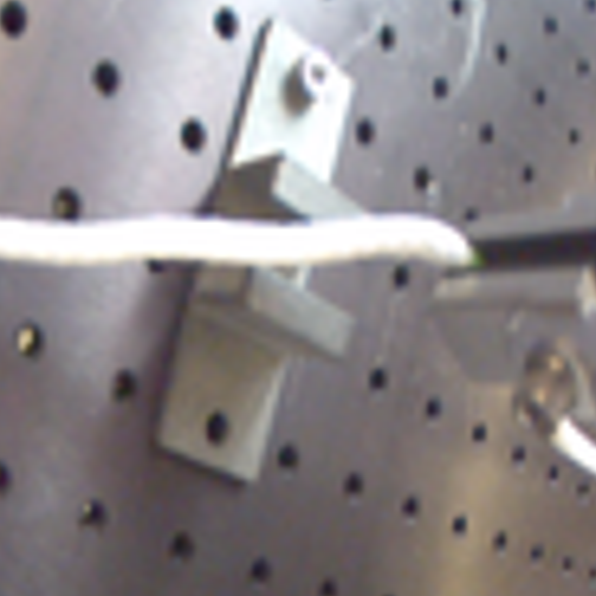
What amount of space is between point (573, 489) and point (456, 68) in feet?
0.460

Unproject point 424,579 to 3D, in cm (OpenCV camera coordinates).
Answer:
(4.1, 7.0, 21.5)

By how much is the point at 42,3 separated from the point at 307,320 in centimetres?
8.2

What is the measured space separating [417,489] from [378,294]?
5.0cm

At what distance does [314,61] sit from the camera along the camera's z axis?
0.573 feet

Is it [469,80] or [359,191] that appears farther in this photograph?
[469,80]

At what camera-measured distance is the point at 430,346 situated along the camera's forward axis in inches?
8.37

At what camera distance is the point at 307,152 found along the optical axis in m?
0.180

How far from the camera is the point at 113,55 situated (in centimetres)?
15.3

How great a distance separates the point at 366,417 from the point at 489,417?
56 millimetres

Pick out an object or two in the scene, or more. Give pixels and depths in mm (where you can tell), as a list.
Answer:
- cable (61, 229)
- fixture (262, 281): 145 mm

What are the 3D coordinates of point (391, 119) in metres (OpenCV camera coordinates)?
(0.028, -0.040, 0.200)

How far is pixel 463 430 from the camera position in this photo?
222 millimetres

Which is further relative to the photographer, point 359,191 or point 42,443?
point 359,191

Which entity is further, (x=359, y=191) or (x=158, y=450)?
(x=359, y=191)

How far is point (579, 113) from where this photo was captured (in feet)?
0.842

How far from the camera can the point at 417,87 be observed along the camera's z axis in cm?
20.6

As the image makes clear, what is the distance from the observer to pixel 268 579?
182mm
